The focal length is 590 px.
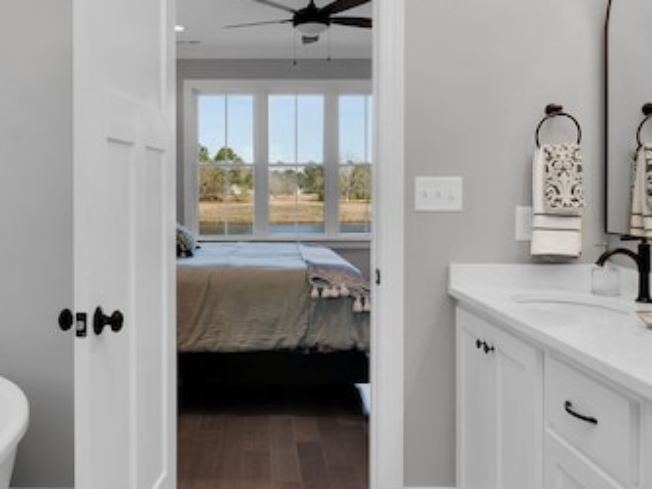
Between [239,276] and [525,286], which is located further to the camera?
[239,276]

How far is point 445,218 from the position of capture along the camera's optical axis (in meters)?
2.17

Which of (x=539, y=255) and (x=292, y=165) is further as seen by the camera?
(x=292, y=165)

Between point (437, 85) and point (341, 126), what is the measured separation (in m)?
3.98

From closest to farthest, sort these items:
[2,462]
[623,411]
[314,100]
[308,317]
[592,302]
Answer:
[623,411]
[2,462]
[592,302]
[308,317]
[314,100]

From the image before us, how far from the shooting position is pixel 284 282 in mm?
3410

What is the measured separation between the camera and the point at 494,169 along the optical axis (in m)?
2.17

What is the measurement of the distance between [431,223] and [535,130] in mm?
495

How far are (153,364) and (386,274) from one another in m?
0.85

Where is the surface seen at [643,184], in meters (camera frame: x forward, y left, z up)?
(1.97, -0.99, 0.20)

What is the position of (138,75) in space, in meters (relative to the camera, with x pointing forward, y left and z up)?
(1.58, 0.53, 0.47)

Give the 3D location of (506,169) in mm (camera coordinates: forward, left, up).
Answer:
(2173, -632, 276)

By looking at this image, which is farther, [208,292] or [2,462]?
[208,292]

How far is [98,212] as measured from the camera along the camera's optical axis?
51.4 inches

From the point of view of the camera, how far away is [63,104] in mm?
1942

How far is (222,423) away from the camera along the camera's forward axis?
10.3 ft

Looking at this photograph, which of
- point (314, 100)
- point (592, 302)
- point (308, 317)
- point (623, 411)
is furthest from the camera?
point (314, 100)

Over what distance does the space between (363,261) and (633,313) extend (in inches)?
172

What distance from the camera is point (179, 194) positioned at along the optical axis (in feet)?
19.0

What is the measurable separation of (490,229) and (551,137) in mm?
389

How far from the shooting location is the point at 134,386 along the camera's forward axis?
162 centimetres

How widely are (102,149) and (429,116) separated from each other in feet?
3.98

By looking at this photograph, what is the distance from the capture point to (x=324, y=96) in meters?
5.97
